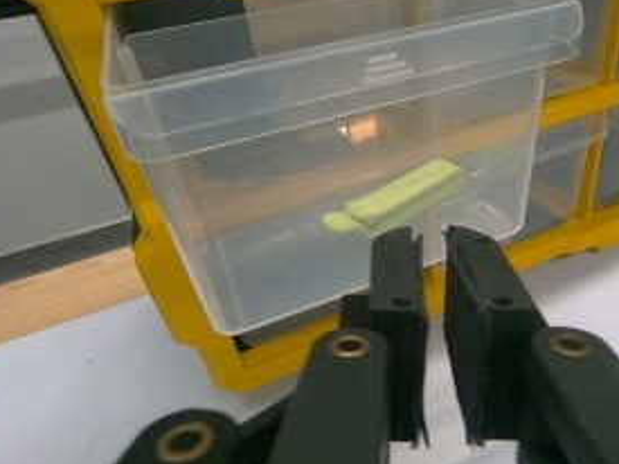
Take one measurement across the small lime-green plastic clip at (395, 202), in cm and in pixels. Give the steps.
Actual size ≈ 4.5 cm
Endpoints: (337, 231), (463, 170)
Size in the image = √((463 - 337)² + (231 - 170)²) = 140 px
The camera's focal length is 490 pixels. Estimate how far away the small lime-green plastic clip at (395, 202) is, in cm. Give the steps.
Distance = focal length · actual size / size in the image = 490 · 4.5 / 140 = 15.8 cm
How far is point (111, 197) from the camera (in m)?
1.328
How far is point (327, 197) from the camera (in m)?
0.144
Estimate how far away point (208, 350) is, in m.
0.243
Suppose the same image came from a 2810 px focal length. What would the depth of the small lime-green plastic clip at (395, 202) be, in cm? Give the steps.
Distance = focal length · actual size / size in the image = 2810 · 4.5 / 140 = 90.3 cm
